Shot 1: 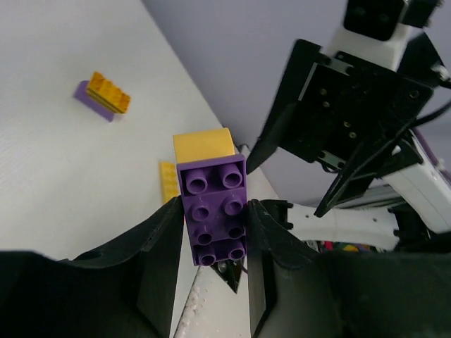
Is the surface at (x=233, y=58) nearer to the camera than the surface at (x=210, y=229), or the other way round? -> surface at (x=210, y=229)
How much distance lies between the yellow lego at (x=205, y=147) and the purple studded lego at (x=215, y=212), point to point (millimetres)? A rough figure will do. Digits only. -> 35
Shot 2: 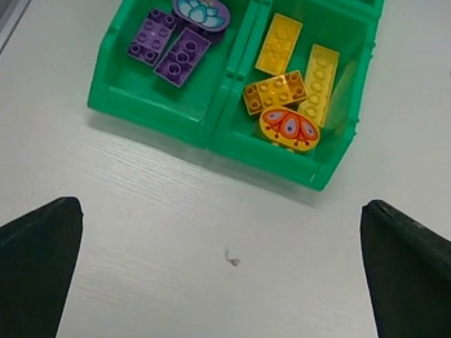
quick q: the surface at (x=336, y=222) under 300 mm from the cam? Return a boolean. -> False
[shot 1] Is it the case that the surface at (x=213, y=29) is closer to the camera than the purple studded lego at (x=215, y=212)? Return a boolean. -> False
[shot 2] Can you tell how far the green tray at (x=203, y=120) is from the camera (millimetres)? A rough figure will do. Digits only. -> 466
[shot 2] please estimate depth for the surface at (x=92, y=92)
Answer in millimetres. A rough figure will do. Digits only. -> 460
